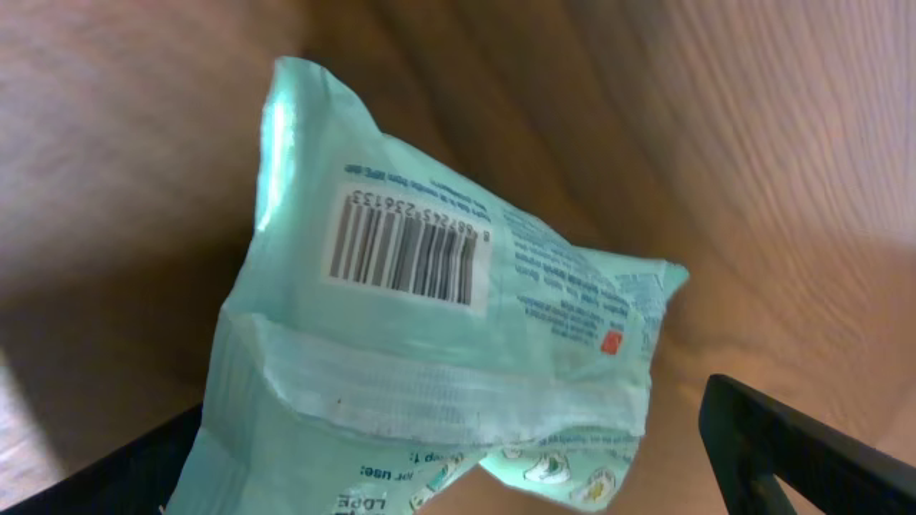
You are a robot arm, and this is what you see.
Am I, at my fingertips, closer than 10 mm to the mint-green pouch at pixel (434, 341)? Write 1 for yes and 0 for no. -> 0
